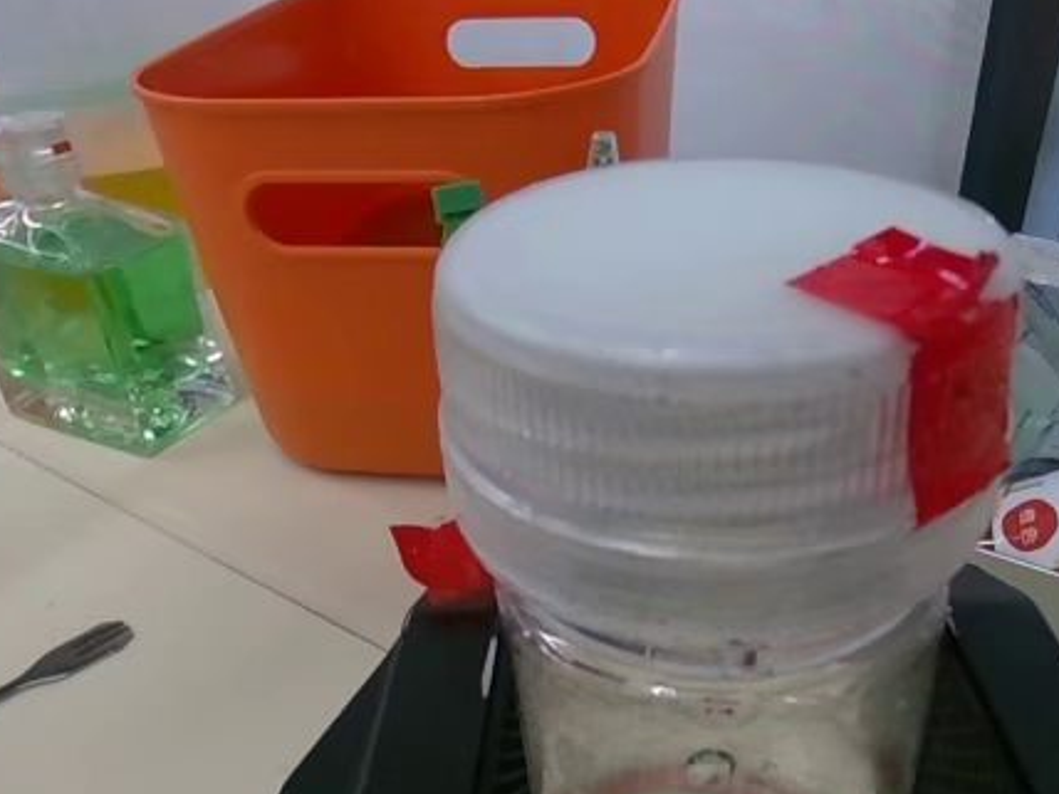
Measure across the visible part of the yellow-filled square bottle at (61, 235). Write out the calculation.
Physical size ≈ 13.6 cm
Edge pixels: (10, 116), (153, 450)
Apparent size = √((153 - 10)² + (450 - 116)²) = 363 px
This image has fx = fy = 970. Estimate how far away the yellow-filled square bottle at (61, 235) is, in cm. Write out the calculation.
Distance = focal length × physical size / apparent size = 970 × 13.6 / 363 = 36.3 cm
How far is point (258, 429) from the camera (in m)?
0.429
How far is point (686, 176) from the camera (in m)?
0.077
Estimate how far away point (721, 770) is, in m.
0.067
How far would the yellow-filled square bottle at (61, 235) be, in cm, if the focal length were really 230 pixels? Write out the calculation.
Distance = focal length × physical size / apparent size = 230 × 13.6 / 363 = 8.6 cm
